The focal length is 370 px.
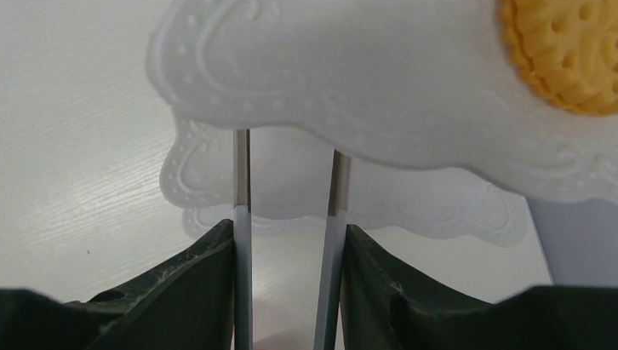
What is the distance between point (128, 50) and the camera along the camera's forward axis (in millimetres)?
301

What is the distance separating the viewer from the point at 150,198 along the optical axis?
30.9 centimetres

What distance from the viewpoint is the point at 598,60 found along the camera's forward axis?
8.0 cm

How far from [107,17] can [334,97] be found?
0.308 metres

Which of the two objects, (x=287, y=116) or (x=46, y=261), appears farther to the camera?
(x=46, y=261)

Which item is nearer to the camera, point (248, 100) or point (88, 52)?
point (248, 100)

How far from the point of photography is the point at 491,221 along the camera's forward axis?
0.674 ft

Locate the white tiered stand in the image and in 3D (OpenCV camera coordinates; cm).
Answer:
[320,66], at (0.2, -2.0, 6.7)

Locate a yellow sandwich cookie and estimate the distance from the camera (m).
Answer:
(588, 41), 0.080 m

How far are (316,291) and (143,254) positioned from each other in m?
0.158

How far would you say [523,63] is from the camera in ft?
0.261

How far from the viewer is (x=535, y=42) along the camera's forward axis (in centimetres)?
7.9

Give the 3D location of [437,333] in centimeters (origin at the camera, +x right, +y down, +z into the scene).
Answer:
(1.7, 2.1, 4.8)

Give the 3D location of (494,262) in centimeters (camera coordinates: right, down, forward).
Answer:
(18.6, 8.8, 37.2)

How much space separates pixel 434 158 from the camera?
71 millimetres

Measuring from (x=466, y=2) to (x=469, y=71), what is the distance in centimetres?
1.5

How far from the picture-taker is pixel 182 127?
0.574ft

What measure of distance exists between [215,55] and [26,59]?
318 mm

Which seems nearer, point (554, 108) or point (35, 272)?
point (554, 108)
